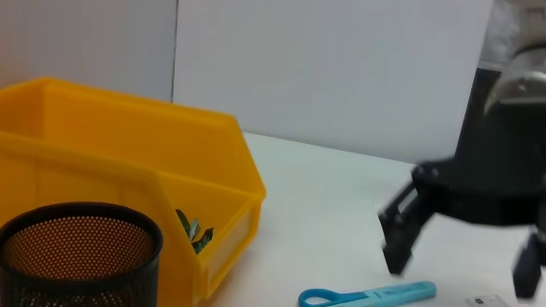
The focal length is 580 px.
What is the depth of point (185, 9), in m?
0.79
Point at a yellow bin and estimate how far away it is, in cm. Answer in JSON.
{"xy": [5, 175], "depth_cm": 39.3}
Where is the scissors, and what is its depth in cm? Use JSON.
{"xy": [352, 304], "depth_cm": 43.7}
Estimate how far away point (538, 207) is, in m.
0.32
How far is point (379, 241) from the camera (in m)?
0.56
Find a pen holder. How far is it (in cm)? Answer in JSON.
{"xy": [77, 262], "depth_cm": 34.2}
